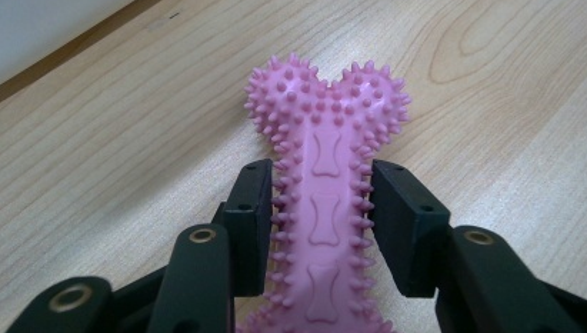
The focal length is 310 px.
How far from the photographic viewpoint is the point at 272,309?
7.4 cm

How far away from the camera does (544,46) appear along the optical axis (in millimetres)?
145

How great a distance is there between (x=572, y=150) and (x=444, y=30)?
0.075m

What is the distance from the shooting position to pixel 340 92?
0.093 metres

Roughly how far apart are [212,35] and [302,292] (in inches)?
4.78

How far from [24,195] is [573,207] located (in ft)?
0.712

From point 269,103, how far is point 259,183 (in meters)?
0.025

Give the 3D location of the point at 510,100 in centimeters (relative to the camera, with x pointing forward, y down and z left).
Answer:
(13.6, -2.9, -9.6)

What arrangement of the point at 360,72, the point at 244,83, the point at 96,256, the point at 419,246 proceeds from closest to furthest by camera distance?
the point at 419,246 < the point at 360,72 < the point at 96,256 < the point at 244,83

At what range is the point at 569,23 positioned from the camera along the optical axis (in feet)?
0.488

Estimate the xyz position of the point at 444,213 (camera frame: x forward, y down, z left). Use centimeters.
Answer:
(7.0, 1.1, -3.4)

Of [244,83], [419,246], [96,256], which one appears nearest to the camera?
[419,246]

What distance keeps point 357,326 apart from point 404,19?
137 millimetres

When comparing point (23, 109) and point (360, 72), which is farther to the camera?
point (23, 109)

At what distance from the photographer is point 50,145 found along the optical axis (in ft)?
0.415

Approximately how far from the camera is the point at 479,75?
0.140 metres

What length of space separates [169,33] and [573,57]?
0.187 meters

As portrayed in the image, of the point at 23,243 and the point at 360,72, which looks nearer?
the point at 360,72

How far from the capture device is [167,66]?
13.8cm

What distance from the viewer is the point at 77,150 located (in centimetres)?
12.6

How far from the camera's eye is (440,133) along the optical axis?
13.1cm

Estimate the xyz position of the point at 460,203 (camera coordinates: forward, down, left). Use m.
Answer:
(0.123, 0.015, -0.066)
